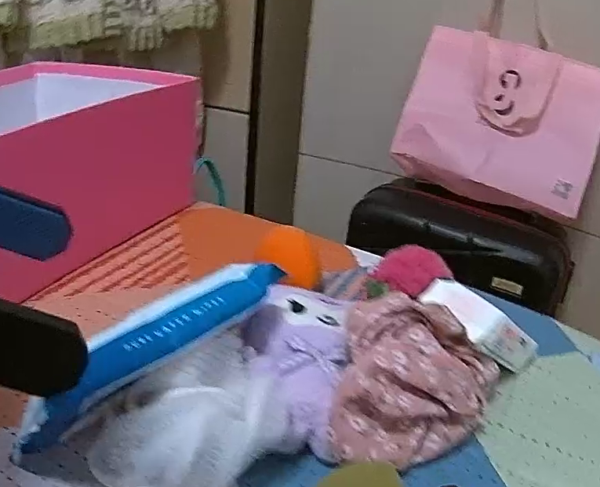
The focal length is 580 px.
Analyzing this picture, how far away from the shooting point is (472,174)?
0.897 meters

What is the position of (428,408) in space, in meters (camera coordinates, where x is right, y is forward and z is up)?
(0.055, 0.236, -0.069)

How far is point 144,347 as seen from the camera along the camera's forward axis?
21.0 cm

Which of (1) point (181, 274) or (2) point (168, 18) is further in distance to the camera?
(2) point (168, 18)

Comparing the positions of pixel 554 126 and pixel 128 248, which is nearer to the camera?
pixel 128 248

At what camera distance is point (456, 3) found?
0.958 meters

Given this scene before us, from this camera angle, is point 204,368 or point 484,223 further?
point 484,223

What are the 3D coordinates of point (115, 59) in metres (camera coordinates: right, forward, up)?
(-0.413, 1.256, 0.439)

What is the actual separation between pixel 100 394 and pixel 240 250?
23.8 centimetres

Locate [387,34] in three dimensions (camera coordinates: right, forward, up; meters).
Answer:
(0.159, 1.037, 0.395)

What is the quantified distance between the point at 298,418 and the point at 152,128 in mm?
267

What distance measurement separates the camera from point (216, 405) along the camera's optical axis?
210 millimetres

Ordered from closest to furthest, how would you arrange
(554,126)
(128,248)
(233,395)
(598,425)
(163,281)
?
1. (233,395)
2. (598,425)
3. (163,281)
4. (128,248)
5. (554,126)

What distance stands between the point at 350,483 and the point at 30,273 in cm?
25.5

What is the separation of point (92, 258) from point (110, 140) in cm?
8.5

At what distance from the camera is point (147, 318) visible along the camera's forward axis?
21.9cm

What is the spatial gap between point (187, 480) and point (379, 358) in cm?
9.0

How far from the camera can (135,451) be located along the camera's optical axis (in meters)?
0.204

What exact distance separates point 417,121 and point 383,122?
16.6 centimetres

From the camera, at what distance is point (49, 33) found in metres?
0.970

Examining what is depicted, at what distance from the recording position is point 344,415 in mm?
229

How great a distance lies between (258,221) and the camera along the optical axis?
0.484 metres

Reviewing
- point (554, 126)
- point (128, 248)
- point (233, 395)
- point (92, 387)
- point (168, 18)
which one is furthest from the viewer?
point (168, 18)
